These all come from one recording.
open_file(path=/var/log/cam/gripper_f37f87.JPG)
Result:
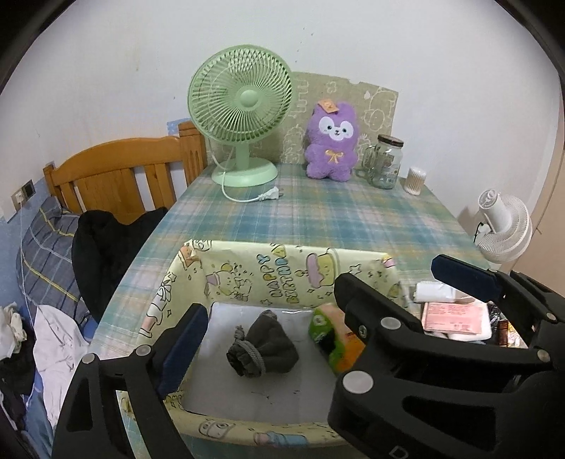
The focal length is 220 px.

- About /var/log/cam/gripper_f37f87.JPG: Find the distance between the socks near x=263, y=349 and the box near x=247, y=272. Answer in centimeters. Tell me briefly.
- They're about 7.4 centimetres apart.
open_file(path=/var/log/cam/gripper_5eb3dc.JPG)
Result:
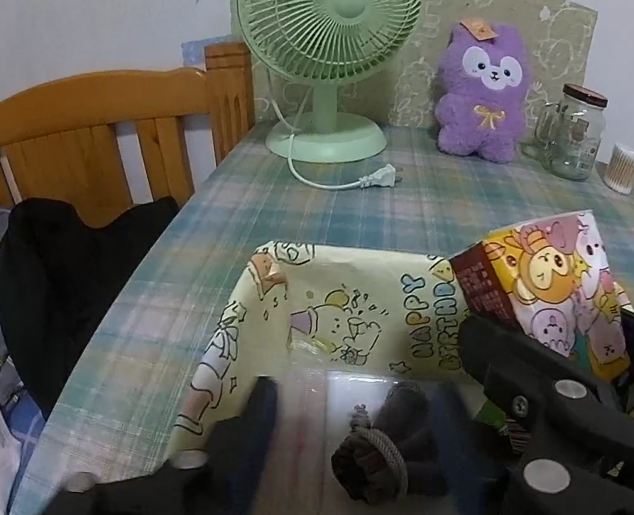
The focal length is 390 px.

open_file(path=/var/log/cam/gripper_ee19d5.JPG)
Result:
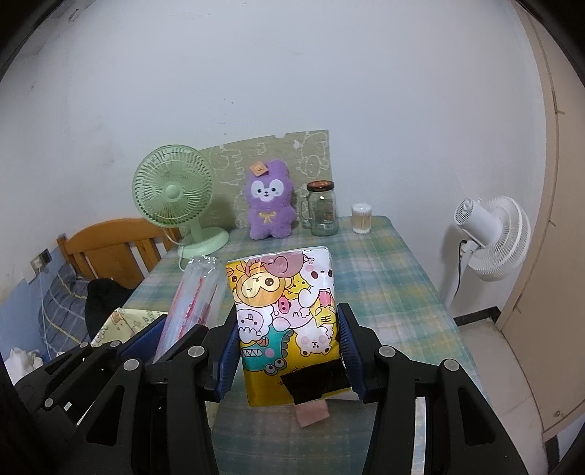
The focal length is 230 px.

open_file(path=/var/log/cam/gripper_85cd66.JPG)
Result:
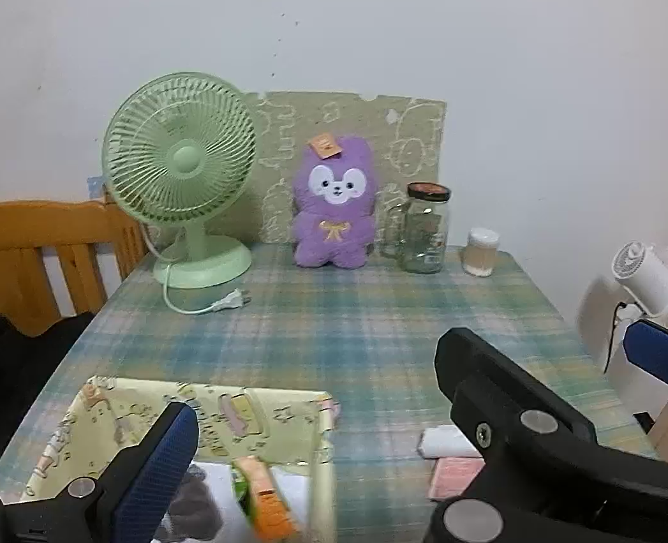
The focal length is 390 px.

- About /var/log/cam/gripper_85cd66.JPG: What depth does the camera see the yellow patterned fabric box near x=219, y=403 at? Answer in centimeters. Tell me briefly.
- The depth is 26.7 centimetres.
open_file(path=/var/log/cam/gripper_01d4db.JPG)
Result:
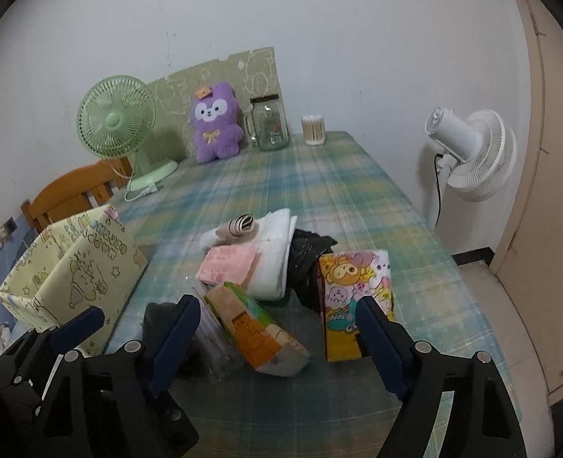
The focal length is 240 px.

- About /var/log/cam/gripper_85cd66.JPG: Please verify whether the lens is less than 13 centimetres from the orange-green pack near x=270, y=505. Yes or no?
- No
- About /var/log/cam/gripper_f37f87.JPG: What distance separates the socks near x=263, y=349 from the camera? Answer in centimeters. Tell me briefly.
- The camera is 17.1 centimetres from the socks near x=263, y=349.
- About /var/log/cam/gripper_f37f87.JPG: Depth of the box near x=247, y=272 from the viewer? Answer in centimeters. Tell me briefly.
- Estimated at 20.4 centimetres.
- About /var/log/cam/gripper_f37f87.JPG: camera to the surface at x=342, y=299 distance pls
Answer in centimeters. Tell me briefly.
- Somewhere near 10.1 centimetres.
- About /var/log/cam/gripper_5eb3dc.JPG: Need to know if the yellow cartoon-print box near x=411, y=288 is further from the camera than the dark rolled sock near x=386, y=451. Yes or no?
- Yes
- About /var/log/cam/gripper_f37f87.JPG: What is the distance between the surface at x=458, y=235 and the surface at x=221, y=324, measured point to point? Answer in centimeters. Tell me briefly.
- Around 53.2 centimetres.
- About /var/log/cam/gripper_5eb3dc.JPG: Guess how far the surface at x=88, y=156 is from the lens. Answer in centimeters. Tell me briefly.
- About 70.7 centimetres from the camera.
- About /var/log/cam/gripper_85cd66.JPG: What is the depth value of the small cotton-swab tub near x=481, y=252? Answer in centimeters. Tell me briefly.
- Around 63.6 centimetres.
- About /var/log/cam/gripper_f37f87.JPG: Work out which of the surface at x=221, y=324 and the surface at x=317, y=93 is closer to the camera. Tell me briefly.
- Should be the surface at x=221, y=324.
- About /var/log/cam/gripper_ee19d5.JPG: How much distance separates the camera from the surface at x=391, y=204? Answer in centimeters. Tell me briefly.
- The surface at x=391, y=204 sits about 67.5 centimetres away.
